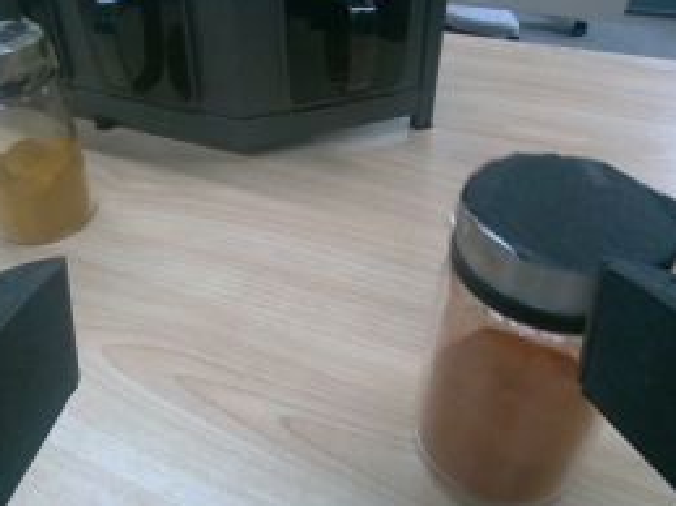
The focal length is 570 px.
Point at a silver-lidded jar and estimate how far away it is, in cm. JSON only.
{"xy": [557, 215], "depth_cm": 16.0}
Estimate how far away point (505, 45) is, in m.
0.59
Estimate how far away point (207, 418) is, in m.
0.25
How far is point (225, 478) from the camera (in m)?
0.23
